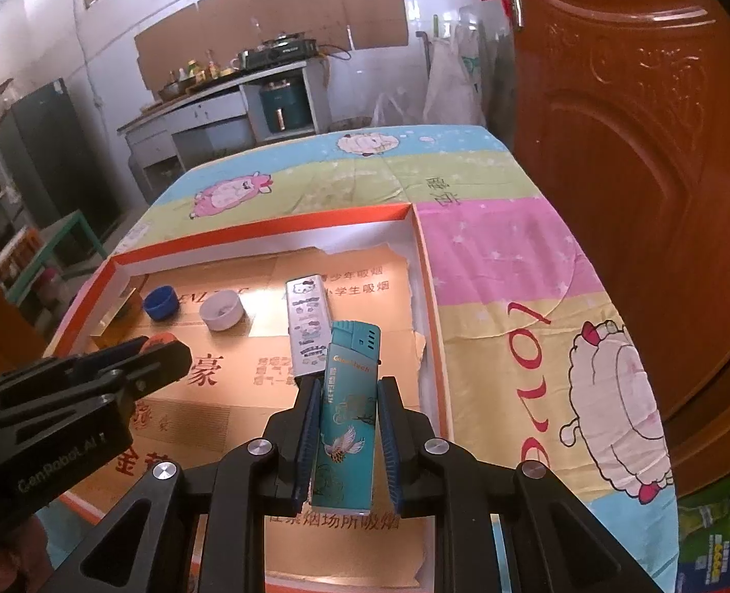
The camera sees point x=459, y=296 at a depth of 19.8 centimetres.
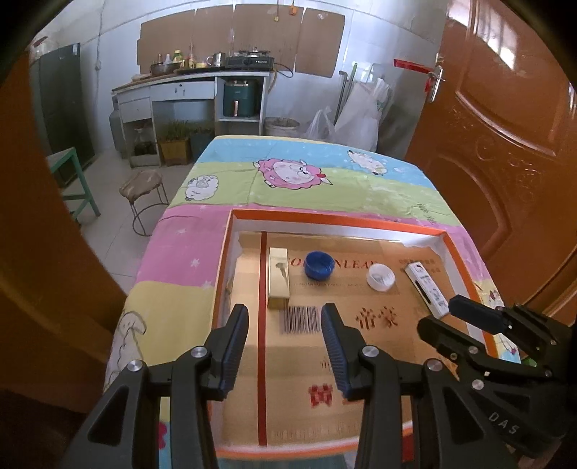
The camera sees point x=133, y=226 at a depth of 109.5 centimetres.
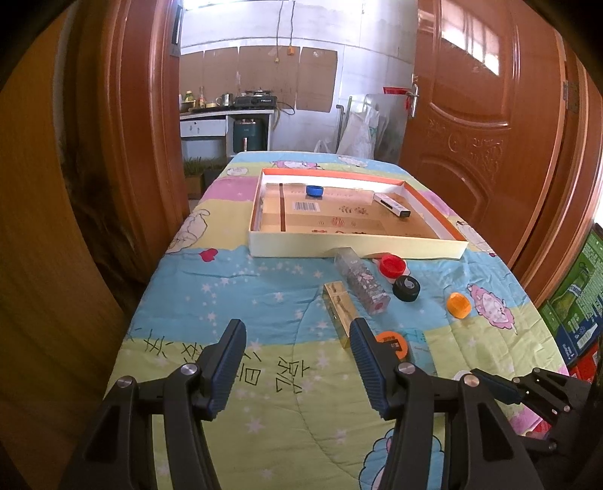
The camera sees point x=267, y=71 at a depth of 153.7 centimetres.
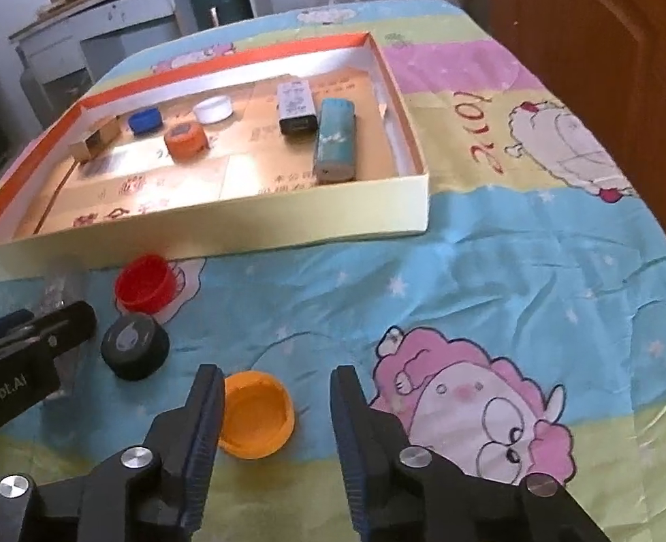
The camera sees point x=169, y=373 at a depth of 16.1 centimetres.
